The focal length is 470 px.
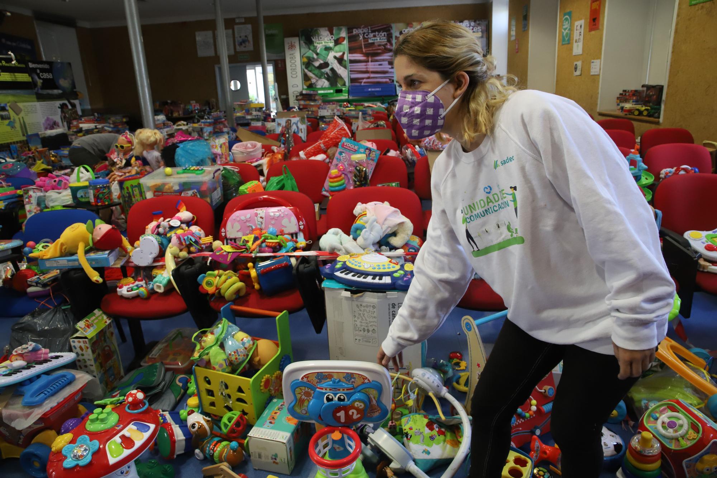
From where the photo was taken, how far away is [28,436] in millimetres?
1904

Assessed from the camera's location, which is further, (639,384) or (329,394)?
(639,384)

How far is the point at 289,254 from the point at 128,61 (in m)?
11.1

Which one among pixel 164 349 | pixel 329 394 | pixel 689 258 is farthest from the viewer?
pixel 164 349

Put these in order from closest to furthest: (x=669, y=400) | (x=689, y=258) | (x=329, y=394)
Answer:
(x=329, y=394) < (x=669, y=400) < (x=689, y=258)

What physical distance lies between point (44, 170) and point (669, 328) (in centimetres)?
555

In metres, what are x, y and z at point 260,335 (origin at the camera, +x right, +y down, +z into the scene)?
(-0.60, 0.59, 2.85)

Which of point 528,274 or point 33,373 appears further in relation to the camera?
point 33,373

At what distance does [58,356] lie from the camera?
6.91 ft

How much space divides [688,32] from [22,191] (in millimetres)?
5907

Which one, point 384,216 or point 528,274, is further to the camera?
point 384,216

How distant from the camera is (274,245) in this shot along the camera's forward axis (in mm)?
2326

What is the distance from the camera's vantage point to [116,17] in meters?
10.5

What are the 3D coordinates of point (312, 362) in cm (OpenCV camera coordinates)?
(-12, 33, 124)

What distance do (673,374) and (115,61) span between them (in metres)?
12.6

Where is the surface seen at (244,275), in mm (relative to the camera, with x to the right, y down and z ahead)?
(-573, 185, 2359)

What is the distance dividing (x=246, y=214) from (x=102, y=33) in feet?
36.6

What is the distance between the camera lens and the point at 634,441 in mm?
1663

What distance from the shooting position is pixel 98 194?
10.3 ft

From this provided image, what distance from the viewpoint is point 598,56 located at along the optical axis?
614 centimetres

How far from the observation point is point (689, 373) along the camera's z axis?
168cm

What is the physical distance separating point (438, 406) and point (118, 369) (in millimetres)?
1684

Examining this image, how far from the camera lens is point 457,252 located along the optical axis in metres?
1.23
